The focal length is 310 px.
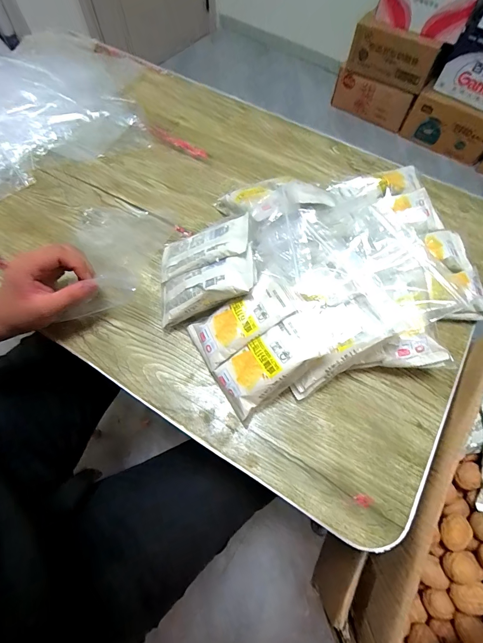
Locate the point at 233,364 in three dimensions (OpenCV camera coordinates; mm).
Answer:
(-8, 48, 342)

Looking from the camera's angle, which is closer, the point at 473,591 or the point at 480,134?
the point at 473,591

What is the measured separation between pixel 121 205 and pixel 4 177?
0.196 metres

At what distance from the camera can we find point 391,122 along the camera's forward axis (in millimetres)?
1644

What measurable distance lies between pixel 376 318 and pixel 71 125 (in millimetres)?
597

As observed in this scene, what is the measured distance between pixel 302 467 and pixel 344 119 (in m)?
2.017

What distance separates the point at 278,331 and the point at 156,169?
14.61 inches

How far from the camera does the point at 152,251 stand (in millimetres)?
438

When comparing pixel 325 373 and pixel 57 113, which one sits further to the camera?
pixel 57 113

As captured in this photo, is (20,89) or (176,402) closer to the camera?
(176,402)

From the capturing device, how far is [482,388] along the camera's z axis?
33.3 cm

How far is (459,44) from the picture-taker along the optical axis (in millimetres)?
1307

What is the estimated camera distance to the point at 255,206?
389 mm

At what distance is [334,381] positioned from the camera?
370 mm

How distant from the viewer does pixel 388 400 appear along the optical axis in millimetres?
363

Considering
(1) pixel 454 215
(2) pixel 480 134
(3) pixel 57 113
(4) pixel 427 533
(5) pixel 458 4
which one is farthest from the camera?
(2) pixel 480 134

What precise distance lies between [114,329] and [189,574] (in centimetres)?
36.6

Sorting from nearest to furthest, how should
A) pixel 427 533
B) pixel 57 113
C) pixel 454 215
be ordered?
1. pixel 427 533
2. pixel 454 215
3. pixel 57 113

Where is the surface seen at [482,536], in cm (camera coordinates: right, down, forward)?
(27.1, 24.3, 34.9)

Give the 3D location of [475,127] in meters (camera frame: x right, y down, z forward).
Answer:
(1.103, -0.913, 1.456)

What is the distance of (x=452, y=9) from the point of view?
4.063 ft

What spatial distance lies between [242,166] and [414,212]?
283 mm

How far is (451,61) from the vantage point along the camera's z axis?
136.2cm
